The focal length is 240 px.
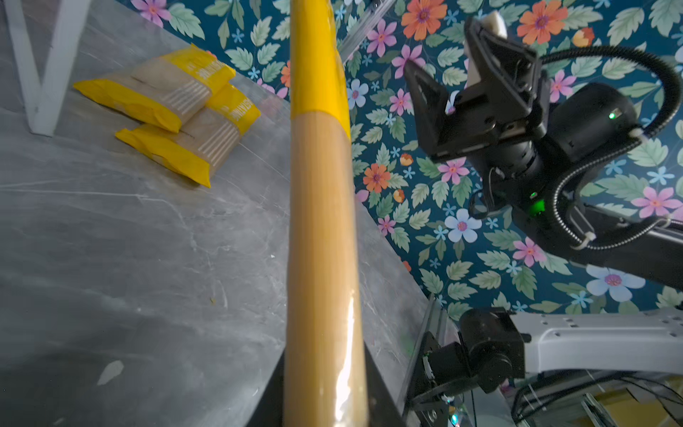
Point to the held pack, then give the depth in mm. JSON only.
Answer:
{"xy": [321, 221], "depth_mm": 75}

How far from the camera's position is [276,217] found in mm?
361

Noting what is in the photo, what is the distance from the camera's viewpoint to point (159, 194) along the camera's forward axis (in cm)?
24.0

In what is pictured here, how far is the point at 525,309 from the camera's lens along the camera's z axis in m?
0.594

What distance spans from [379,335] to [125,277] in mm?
331

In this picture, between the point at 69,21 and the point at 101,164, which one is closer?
the point at 69,21

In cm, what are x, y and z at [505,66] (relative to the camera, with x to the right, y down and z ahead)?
(15.5, -12.2, 20.7)

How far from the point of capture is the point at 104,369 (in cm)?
14.4

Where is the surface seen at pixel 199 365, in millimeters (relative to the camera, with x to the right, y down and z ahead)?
(-97, 106, 180)

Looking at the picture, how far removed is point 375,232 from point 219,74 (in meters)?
0.481

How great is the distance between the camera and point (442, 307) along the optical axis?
2.228 ft

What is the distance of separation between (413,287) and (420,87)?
489 mm

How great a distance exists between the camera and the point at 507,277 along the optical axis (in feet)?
1.996

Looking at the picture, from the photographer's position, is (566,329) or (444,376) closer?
(566,329)

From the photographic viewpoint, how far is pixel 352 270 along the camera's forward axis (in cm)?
7.4

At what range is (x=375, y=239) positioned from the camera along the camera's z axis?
2.009 feet

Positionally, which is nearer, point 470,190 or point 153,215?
point 153,215
